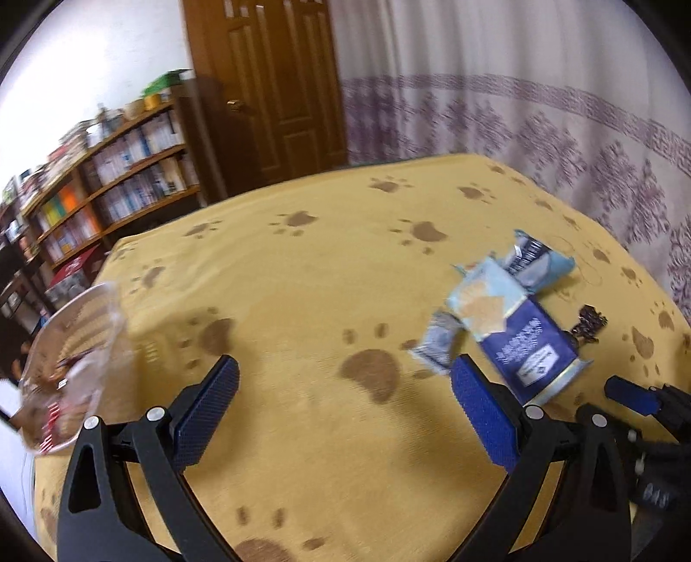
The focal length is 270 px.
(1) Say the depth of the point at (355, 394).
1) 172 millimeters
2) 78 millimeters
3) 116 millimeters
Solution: 1
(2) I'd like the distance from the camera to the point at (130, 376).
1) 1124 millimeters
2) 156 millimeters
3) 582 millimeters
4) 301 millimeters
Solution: 2
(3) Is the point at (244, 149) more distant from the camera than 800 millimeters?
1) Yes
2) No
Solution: 1
